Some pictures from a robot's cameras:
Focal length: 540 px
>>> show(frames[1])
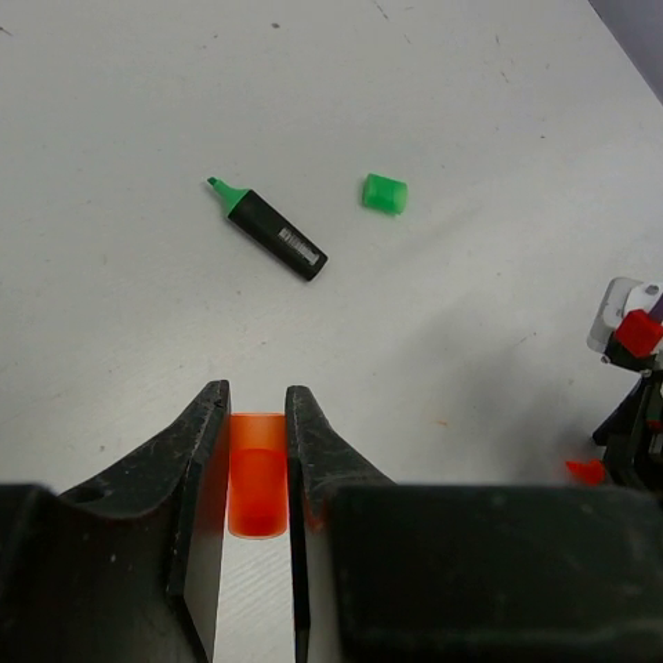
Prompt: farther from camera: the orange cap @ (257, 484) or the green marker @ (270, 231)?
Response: The green marker, I'd say.

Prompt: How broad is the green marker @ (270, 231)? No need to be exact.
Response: I'd put it at 1 inch.

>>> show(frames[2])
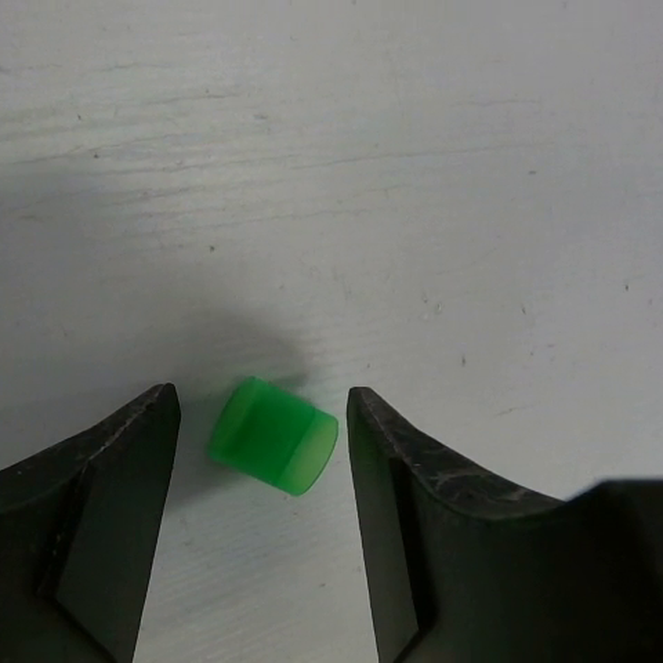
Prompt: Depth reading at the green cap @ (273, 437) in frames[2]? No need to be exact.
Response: It's about 6 inches away.

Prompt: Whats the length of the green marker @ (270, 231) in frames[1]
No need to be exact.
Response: close to 4 inches

